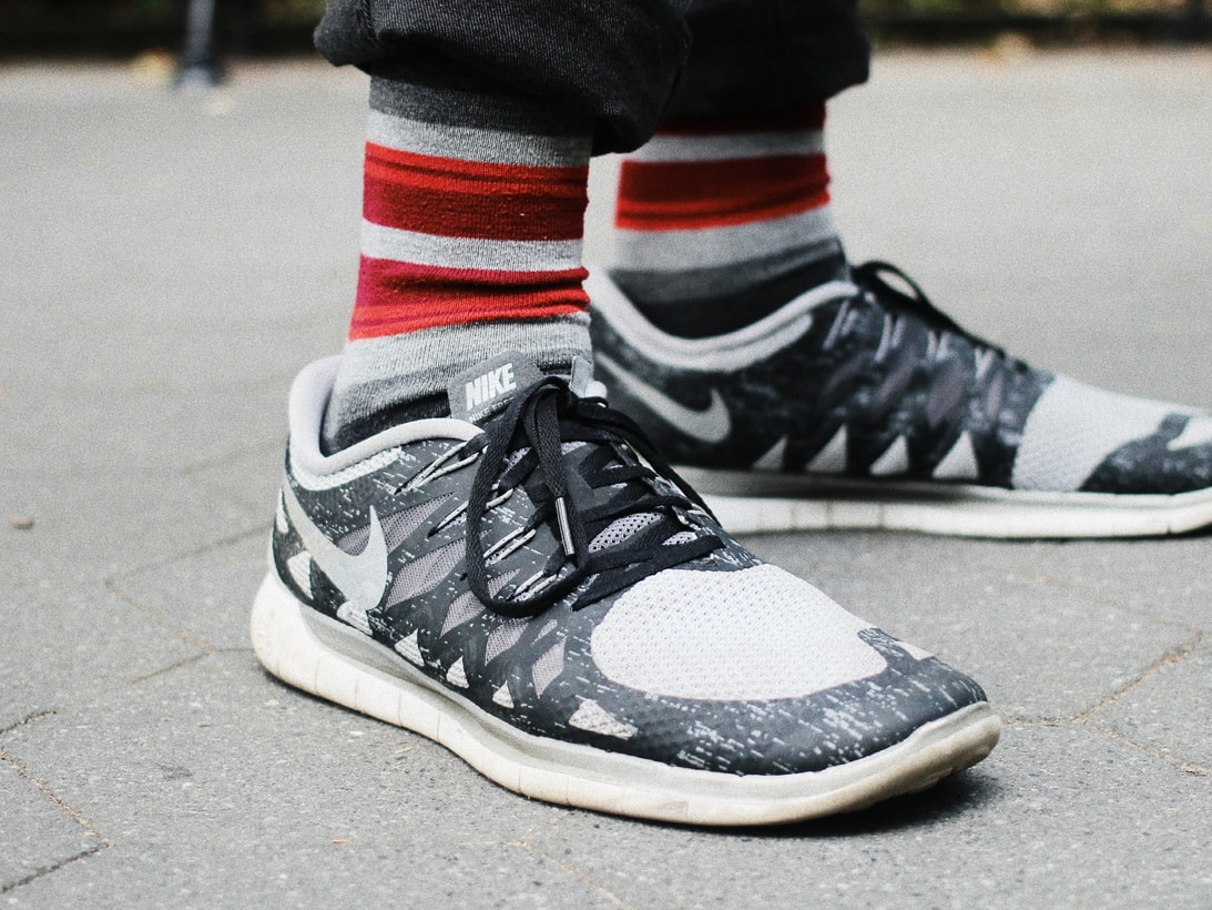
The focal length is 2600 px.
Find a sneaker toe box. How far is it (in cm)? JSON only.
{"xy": [762, 674], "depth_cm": 92.1}
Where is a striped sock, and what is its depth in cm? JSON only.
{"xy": [457, 253], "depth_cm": 99.6}
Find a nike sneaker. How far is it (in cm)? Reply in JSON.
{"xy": [586, 619], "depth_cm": 94.6}
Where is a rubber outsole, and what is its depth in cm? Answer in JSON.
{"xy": [586, 766], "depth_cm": 92.3}
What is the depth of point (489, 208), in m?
0.988
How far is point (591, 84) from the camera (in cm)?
94.8
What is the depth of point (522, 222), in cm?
99.4
